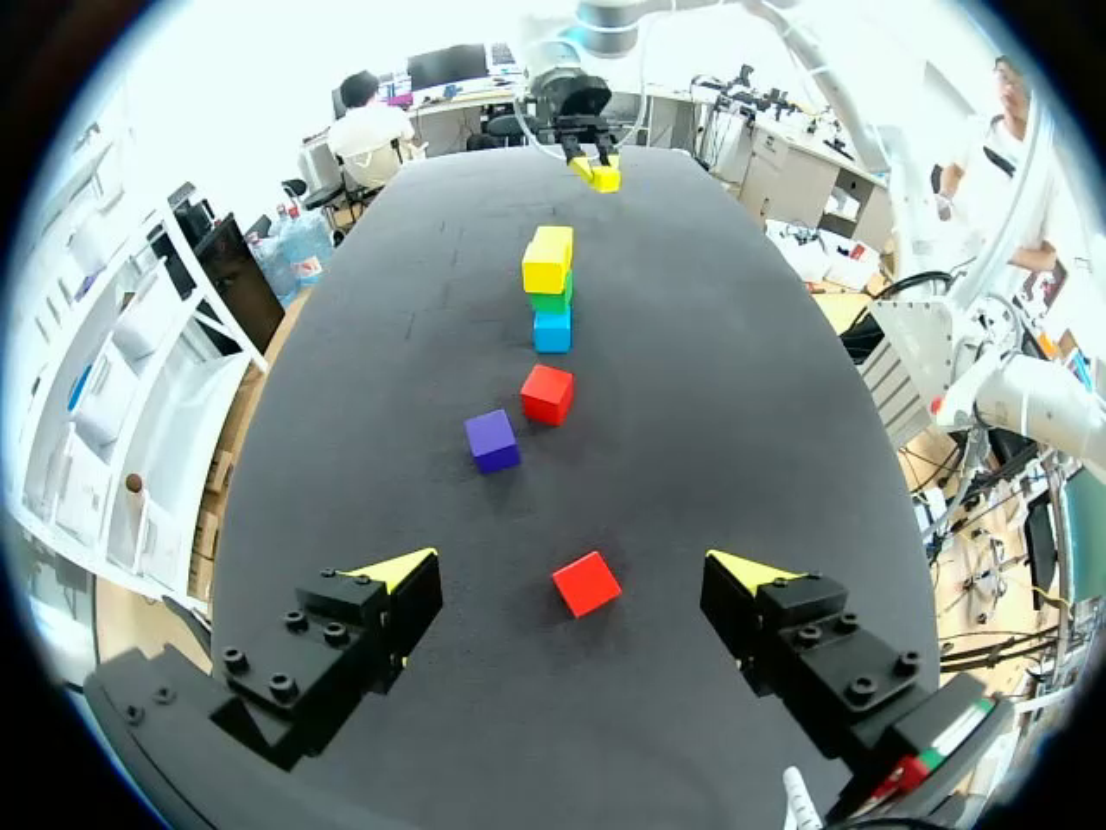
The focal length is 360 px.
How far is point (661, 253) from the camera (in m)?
0.415
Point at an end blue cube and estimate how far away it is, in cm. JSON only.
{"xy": [550, 327], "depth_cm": 29.7}
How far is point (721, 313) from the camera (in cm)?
35.7
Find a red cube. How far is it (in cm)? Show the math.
Location: (546, 389)
Opposite edges: (538, 421), (554, 368)
Size in the image = √((554 - 538)² + (421 - 368)²) = 55 px
True size ≈ 4.2 cm
Distance from the camera = focal length × true size / size in the image = 360 × 4.2 / 55 = 27.5 cm
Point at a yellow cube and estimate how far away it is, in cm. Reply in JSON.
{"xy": [546, 260], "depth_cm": 25.2}
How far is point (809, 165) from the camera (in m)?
1.261
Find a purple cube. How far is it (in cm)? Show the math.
Location: (489, 431)
Opposite edges: (483, 416), (500, 467)
Size in the image = √((500 - 483)² + (467 - 416)²) = 54 px
True size ≈ 3.7 cm
Distance from the camera = focal length × true size / size in the image = 360 × 3.7 / 54 = 24.7 cm
